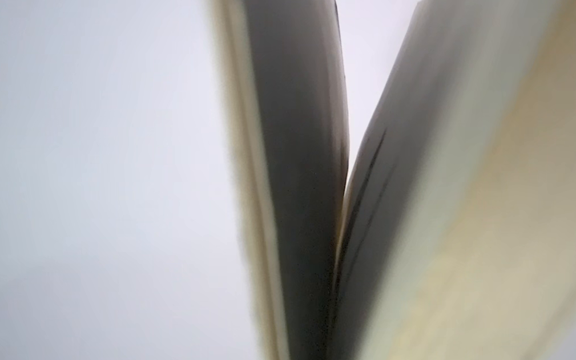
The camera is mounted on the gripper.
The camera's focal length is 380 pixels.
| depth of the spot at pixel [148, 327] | 22.2 inches |
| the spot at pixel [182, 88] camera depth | 16.0 inches |
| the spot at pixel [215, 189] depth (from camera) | 17.2 inches |
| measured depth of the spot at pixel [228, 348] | 20.9 inches |
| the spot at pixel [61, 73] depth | 17.8 inches |
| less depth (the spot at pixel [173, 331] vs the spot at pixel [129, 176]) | The spot at pixel [129, 176] |
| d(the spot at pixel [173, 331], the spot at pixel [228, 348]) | 3.2 inches |
